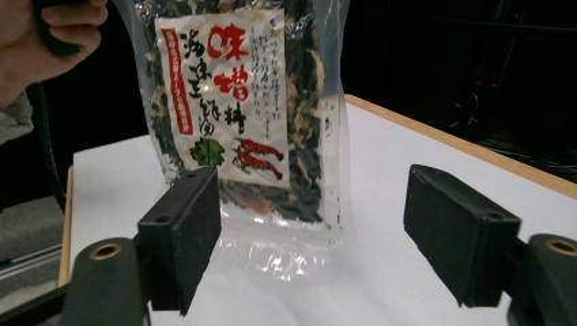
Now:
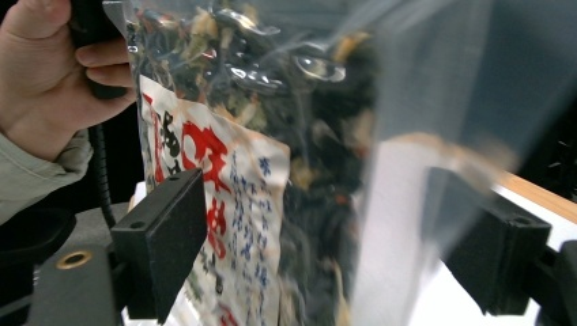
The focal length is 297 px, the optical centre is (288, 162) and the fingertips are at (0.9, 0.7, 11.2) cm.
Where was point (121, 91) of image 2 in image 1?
[76, 48]
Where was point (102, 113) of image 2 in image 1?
[57, 68]
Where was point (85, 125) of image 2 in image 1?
[40, 78]
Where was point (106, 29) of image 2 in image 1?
out of view
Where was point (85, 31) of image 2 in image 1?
out of view
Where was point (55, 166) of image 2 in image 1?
[9, 117]
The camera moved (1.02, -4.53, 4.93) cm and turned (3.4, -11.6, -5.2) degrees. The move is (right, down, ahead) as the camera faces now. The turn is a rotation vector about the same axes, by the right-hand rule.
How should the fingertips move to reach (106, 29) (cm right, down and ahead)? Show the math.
In image 1: out of view, so can't triangulate
Depth by eye ≈ 20.2 cm
Right of the camera ≈ -12.5 cm
Down from the camera ≈ -9.2 cm
From the fingertips = (right, down, depth) − fingertips = (-12.5, -9.2, 20.2) − (0.9, 0.7, 11.2) = (-13.4, -9.9, 9.0) cm
Would the fingertips close on that exact spot? no
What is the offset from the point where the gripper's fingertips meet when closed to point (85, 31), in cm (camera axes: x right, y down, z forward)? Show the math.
In image 1: out of view, so can't triangulate
Depth by eye ≈ 19.7 cm
Right of the camera ≈ -13.6 cm
Down from the camera ≈ -8.8 cm
From the fingertips = (right, down, depth) − fingertips = (-13.6, -8.8, 19.7) − (0.9, 0.7, 11.2) = (-14.5, -9.5, 8.5) cm
Would the fingertips close on that exact spot? no
